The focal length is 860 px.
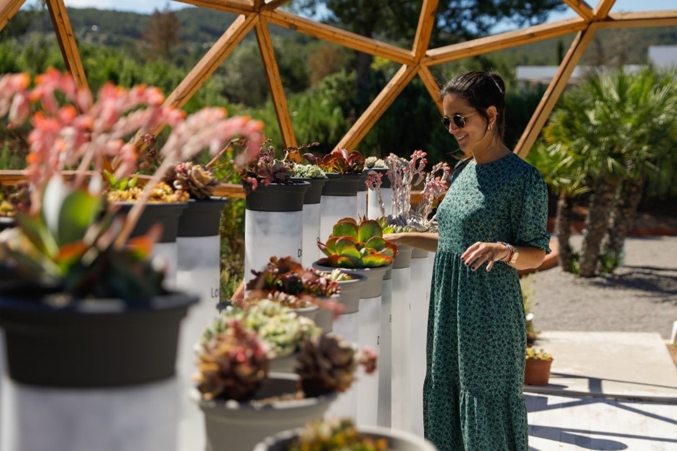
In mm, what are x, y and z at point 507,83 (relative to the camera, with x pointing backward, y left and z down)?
(-20797, -4070, -3425)

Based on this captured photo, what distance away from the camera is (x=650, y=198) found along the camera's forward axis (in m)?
21.9

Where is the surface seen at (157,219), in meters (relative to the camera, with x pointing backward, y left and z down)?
(-1.69, 0.35, -0.01)

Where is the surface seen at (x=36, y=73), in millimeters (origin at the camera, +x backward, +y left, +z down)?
(-14953, 5240, -2633)

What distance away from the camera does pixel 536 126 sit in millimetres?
6426

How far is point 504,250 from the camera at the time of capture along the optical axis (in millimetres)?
2676

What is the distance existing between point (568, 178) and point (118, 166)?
11.0 m

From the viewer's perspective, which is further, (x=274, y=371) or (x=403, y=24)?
(x=403, y=24)

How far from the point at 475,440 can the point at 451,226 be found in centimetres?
73

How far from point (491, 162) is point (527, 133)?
11.9 ft

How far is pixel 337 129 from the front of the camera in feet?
55.2

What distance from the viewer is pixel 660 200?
72.3 ft

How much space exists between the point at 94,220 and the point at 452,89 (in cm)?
205

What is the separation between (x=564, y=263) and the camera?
49.3 feet

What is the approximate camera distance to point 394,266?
3.12m

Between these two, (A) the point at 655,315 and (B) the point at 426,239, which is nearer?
(B) the point at 426,239

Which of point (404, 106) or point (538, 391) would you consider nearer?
point (538, 391)

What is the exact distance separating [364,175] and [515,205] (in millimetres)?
1163

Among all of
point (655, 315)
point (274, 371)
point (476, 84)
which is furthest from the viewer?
point (655, 315)

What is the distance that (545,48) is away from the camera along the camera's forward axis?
213 feet

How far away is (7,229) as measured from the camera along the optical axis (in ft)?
5.08

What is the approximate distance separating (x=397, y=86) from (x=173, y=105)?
2057mm

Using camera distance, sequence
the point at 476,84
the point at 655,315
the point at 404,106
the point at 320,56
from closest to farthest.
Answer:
the point at 476,84 → the point at 655,315 → the point at 404,106 → the point at 320,56
